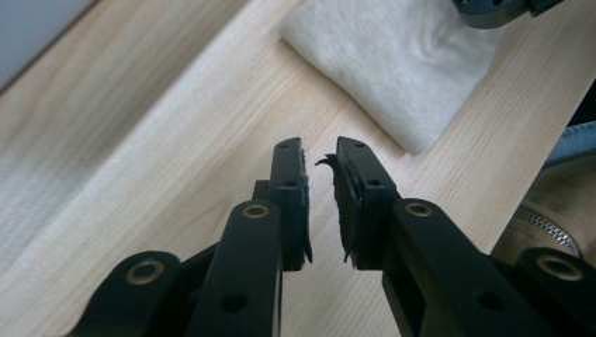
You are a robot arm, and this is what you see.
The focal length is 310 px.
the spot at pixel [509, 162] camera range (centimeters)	16.7
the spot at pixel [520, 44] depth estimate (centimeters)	17.2
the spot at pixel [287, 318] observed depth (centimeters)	13.7
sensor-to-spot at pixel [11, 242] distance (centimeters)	11.7
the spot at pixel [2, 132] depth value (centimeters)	11.8
